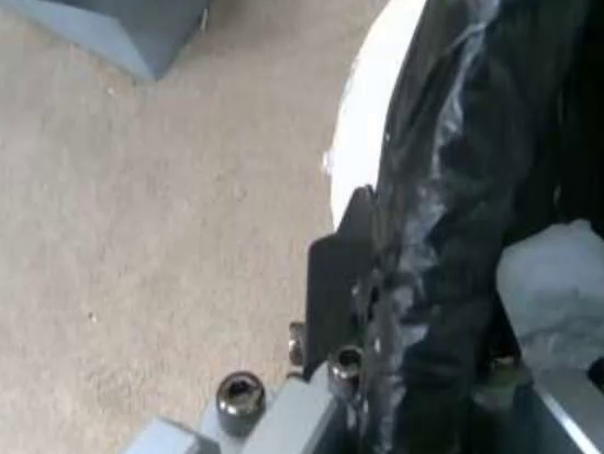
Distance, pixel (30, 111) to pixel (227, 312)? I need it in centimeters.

37 centimetres.

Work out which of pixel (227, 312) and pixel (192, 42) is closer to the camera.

Pixel (227, 312).

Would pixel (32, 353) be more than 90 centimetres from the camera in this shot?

No.

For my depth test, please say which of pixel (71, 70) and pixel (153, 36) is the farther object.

Pixel (71, 70).

